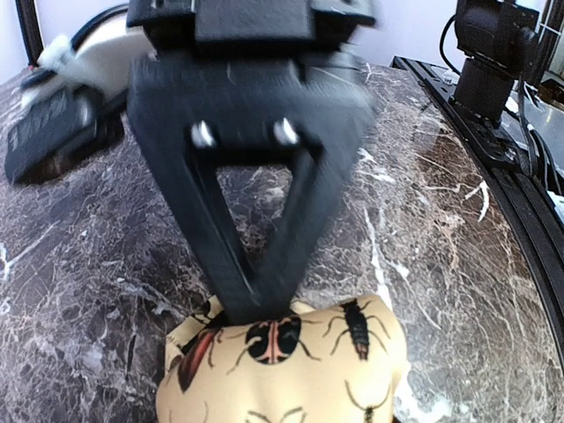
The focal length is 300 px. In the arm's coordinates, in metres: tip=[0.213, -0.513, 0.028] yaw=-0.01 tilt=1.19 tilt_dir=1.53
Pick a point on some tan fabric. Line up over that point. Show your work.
Tan fabric: at (298, 369)
Where the gripper would land: (281, 372)
Offset right in the image ≈ -0.001 m
Offset up in the image ≈ -0.010 m
Image right, in the arm's axes = (cos(yaw), sin(yaw)) = (cos(-0.01), sin(-0.01)) = (1.000, -0.010)
Image up, in the arm's axes = (-sin(yaw), cos(yaw)) = (0.010, 1.000)
Move = offset right * image right + offset up * image up = -0.001 * (1.000, -0.010) + (-0.010) * (0.010, 1.000) = (-0.001, -0.010) m
New position = tip + move = (0.213, -0.513) + (-0.001, -0.010) = (0.212, -0.523) m
Length of the move = sqrt((-0.001)^2 + (-0.010)^2) = 0.010 m
Already lined up (within 0.02 m)? 0.010 < 0.02, so yes
